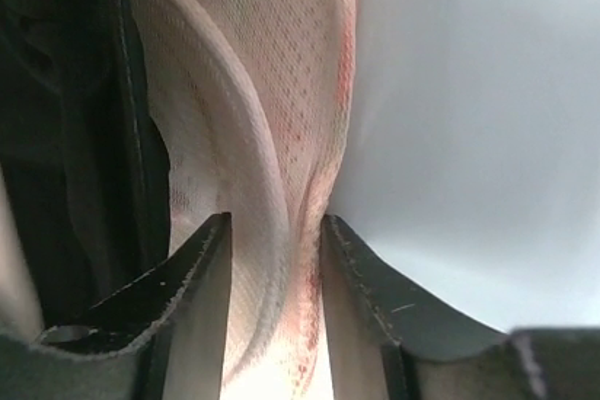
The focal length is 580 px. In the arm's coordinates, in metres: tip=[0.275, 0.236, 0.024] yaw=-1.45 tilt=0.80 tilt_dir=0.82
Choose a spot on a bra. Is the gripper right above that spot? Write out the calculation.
Bra: at (56, 101)
Going straight down, the gripper lands at: (269, 221)
Offset right in the image ≈ -0.023 m
Offset up in the image ≈ 0.037 m
Image right, in the arm's axes = (cos(yaw), sin(yaw)) = (cos(-1.45), sin(-1.45)) = (0.121, -0.993)
Image up, in the arm's axes = (-sin(yaw), cos(yaw)) = (0.993, 0.121)
Move = offset right × image right + offset up × image up = -0.023 × (0.121, -0.993) + 0.037 × (0.993, 0.121) = (0.034, 0.027) m
Target = tip + move = (0.275, 0.236) + (0.034, 0.027) = (0.309, 0.263) m
Distance to move = √(0.034² + 0.027²) = 0.043 m
Lined up (within 0.02 m)? 0.043 ≥ 0.02, so no
